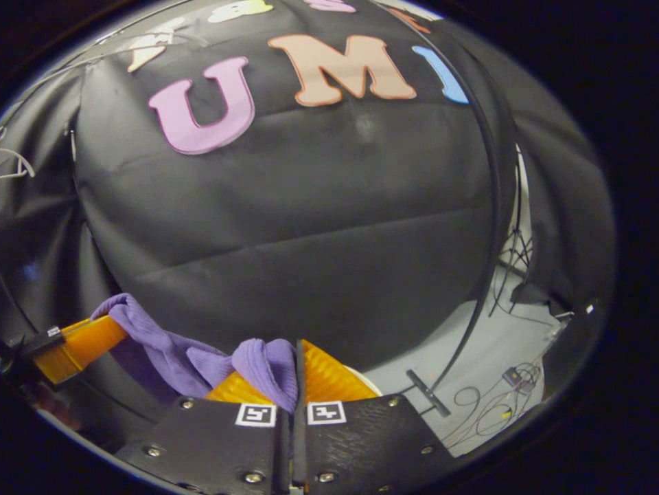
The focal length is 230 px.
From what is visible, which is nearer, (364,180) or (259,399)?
(259,399)

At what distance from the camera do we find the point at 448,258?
63.4cm

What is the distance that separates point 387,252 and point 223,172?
0.480 m

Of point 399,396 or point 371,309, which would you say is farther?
point 371,309

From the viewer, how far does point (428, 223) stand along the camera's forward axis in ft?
1.883

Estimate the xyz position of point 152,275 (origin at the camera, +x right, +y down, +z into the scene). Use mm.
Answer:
(-514, 92, 484)

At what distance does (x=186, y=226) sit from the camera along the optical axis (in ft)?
1.538

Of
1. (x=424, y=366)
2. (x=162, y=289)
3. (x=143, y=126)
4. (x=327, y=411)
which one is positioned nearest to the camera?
(x=327, y=411)

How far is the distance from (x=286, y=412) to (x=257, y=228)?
49.0 centimetres

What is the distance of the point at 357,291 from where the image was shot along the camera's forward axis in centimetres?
62.2

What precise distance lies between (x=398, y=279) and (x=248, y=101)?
26.45 inches

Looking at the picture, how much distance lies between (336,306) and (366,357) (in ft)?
1.110

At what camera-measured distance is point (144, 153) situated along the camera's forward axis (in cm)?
37.1

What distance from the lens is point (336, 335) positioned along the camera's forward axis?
26.57 inches

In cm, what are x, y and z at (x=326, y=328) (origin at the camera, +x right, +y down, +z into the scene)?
(-0.2, 28.9, 65.5)

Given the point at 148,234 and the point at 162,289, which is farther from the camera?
the point at 162,289

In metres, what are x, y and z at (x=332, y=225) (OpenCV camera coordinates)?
(0.009, -0.062, 0.538)

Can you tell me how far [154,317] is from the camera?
52.3 cm

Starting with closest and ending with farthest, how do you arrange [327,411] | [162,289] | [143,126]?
[327,411], [143,126], [162,289]

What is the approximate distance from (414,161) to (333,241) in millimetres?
325

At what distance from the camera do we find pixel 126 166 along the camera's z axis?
0.365 metres

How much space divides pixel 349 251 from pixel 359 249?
1.12 inches

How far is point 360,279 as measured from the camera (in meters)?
0.607
